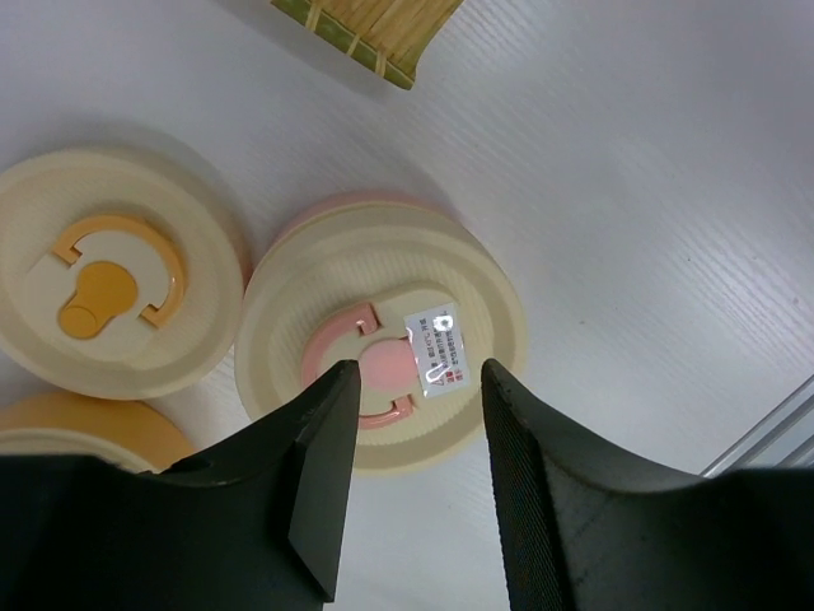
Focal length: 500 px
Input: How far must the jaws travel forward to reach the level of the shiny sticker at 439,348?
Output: Roughly 3.2 cm.
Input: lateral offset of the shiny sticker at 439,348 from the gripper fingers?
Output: 0.9 cm to the right.
